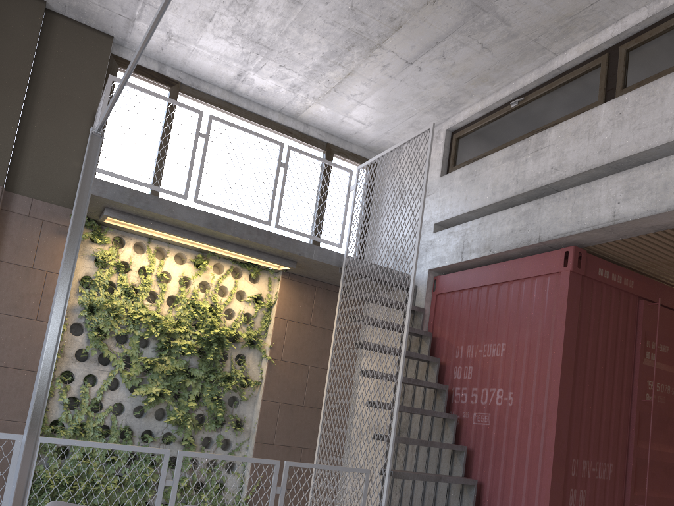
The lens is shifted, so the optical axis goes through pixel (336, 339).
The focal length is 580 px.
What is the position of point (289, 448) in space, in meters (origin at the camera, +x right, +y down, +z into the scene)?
(-0.58, 1.31, 6.98)

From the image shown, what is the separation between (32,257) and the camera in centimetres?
574

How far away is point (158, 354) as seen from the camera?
6.40m

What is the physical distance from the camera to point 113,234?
626 centimetres

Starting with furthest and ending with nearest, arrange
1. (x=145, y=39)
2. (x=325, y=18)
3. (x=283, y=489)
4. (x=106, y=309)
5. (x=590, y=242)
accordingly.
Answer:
1. (x=106, y=309)
2. (x=325, y=18)
3. (x=590, y=242)
4. (x=283, y=489)
5. (x=145, y=39)

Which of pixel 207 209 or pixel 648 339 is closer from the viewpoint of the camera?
pixel 648 339

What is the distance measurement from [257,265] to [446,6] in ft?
11.0

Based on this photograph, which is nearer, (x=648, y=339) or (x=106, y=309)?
(x=648, y=339)

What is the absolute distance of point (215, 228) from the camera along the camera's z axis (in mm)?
5806

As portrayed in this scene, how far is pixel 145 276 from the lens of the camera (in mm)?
6601

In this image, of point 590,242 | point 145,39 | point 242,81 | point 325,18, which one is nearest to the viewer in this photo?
point 145,39

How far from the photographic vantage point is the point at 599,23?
16.6 ft

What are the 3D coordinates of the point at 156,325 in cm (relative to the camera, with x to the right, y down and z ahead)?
(-196, -15, 628)

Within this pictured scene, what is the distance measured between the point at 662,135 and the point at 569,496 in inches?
118

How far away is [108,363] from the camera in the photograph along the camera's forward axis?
20.7 ft

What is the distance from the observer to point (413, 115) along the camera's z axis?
696 cm

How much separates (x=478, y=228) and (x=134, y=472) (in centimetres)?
450

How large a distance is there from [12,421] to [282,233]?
12.1 feet

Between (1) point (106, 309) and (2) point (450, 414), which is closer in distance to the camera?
(2) point (450, 414)

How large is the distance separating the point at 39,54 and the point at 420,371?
517 centimetres

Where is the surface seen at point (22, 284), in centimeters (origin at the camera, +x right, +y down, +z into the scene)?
(-310, -55, 569)

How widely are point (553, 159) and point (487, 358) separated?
196 cm

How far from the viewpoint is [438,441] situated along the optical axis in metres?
5.98
